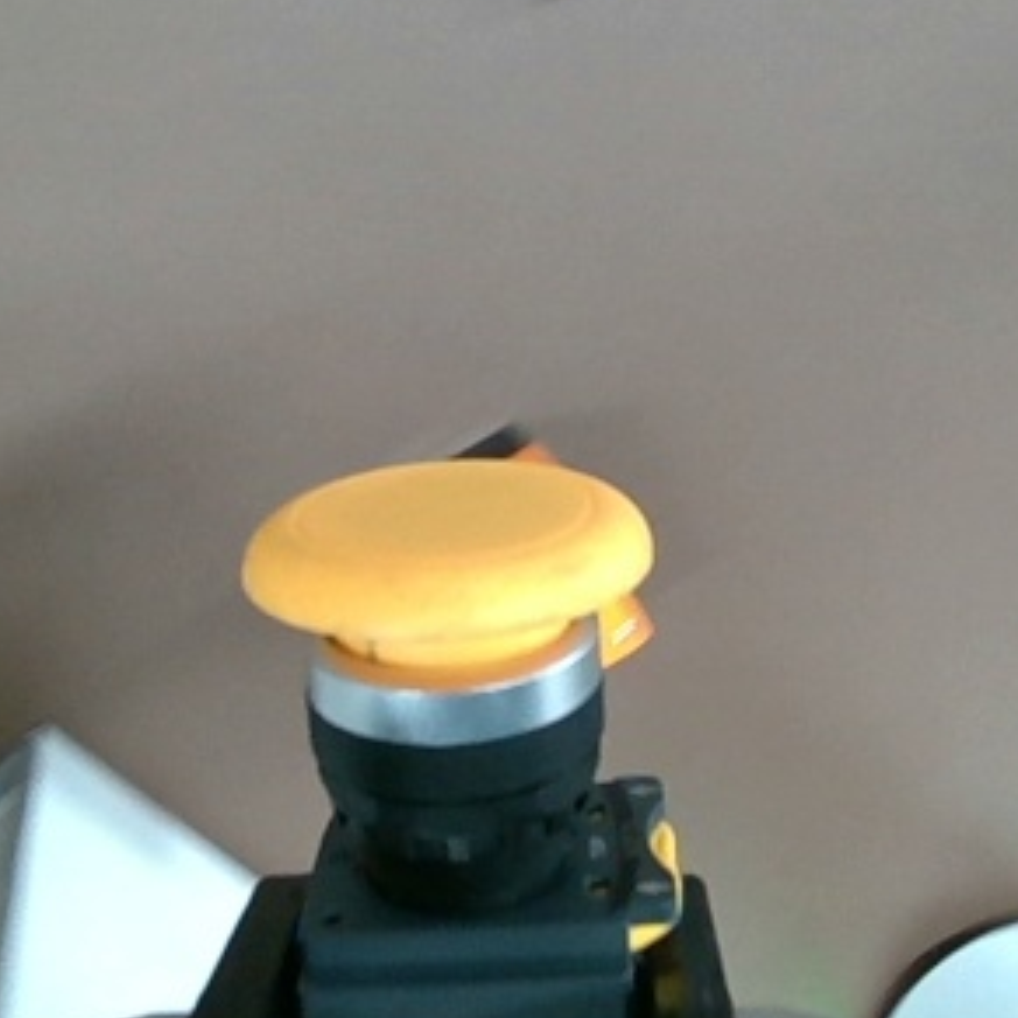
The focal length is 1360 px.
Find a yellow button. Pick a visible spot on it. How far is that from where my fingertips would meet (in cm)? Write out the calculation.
Where the fingertips would meet: at (478, 946), depth ≈ 16.4 cm
Yellow button: at (456, 561), depth ≈ 12.7 cm
Forward = object depth - fingertip depth = 12.7 - 16.4 = -3.7 cm
Right of the fingertips ≈ 0.0 cm
Down from the fingertips ≈ -5.0 cm
Total distance = √(forward² + right² + down²) = √((-3.7)² + 0.0² + (-5.0)²) = 6.2 cm
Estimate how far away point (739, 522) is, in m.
0.562
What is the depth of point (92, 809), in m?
0.484
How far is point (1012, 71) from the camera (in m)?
0.532
